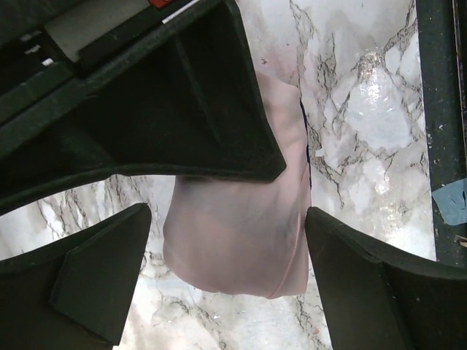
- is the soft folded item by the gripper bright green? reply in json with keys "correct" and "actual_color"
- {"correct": false, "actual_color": "pale pink"}
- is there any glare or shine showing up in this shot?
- yeah, there's a bright reflection on the shiny surface toward the upper right.
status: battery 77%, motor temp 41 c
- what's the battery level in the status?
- 77%
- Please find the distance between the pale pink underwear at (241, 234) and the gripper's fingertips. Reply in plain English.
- Distance from the fingertips to the pale pink underwear at (241, 234): 1.1 in.
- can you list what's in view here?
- there are black gripper parts, a folded pale pink cloth item, a white marble-patterned surface, a dark strip along the right and a small blue piece on it.
